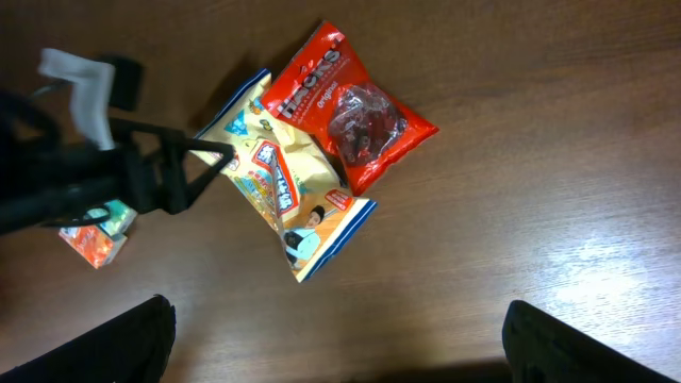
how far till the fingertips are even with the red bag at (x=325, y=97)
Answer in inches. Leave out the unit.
11.6

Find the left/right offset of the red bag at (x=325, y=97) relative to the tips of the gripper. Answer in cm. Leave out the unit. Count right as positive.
-1.5

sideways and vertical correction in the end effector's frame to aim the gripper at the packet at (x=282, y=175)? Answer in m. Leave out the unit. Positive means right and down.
(-0.063, 0.072)

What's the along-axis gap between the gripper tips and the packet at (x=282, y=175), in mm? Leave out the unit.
282

